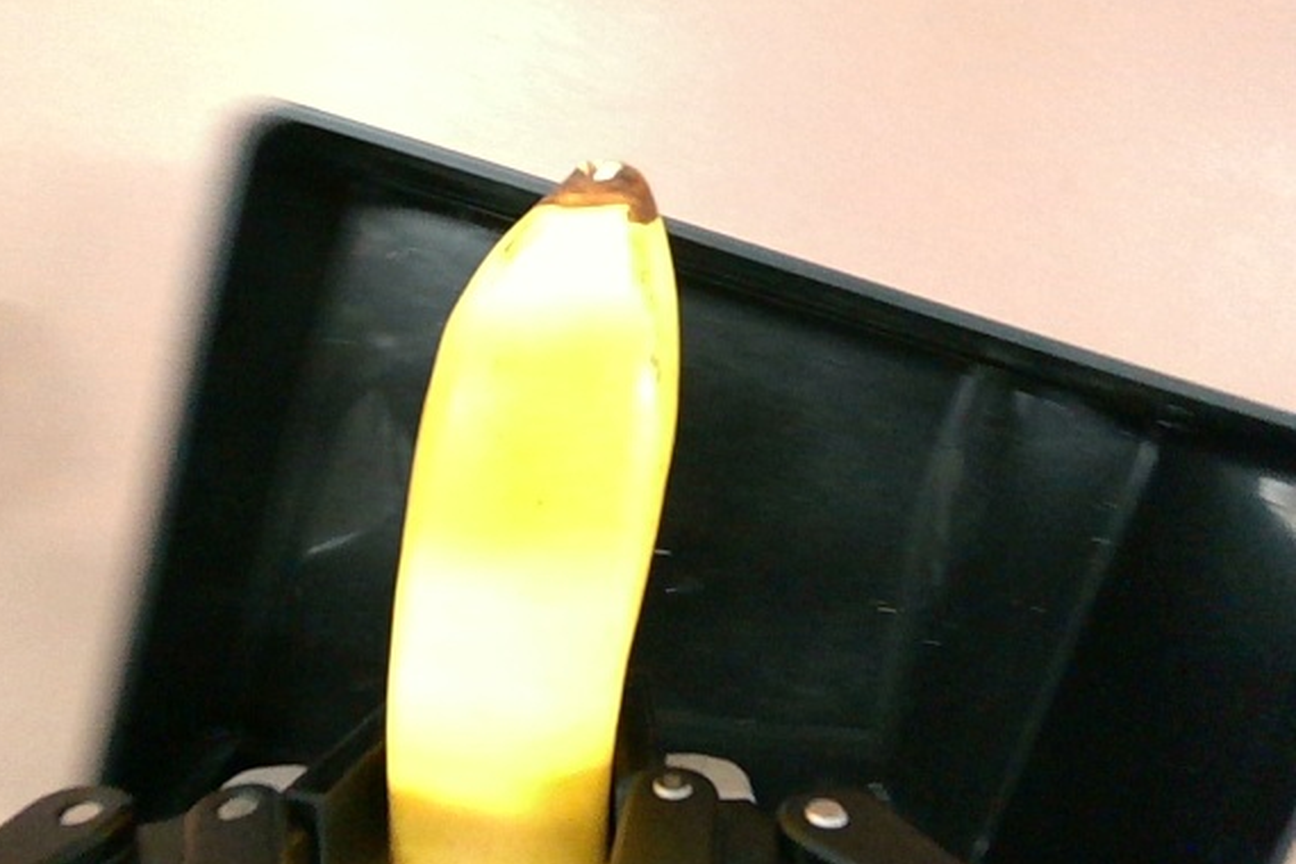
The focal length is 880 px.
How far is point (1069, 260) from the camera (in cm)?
31.4
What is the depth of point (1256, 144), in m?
0.307
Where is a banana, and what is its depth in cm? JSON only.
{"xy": [533, 514], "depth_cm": 11.4}
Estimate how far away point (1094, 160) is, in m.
0.307
